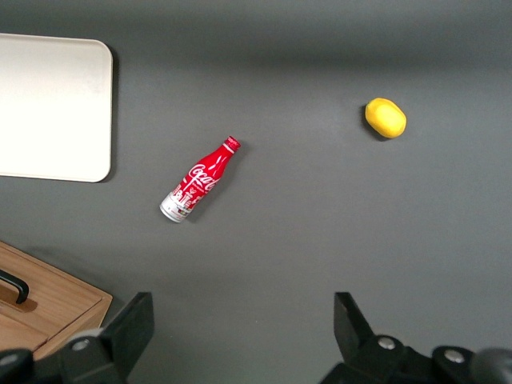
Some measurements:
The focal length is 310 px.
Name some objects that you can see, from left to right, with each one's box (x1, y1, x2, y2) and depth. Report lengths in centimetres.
white tray: [0, 34, 113, 182]; 59.6 cm
wooden box: [0, 242, 112, 359]; 54.8 cm
red coca-cola bottle: [160, 136, 241, 222]; 56.5 cm
yellow lemon: [365, 98, 406, 138]; 55.0 cm

